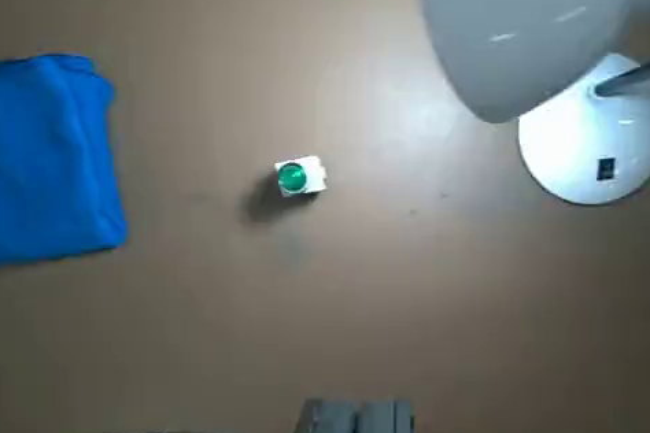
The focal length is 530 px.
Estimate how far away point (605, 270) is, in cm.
51.9
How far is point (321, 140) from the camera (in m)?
0.50
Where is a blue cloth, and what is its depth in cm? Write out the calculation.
Position in the image: (33, 184)
Opposite edges: (22, 61), (39, 259)
Span in pixels = sqrt((39 - 22)**2 + (259 - 61)**2) = 199 px
Physical span ~ 17.7 cm
Distance = focal length * physical span / span in pixels = 530 * 17.7 / 199 = 47.1 cm
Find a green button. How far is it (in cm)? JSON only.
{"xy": [292, 174], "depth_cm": 43.0}
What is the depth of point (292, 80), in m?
0.49
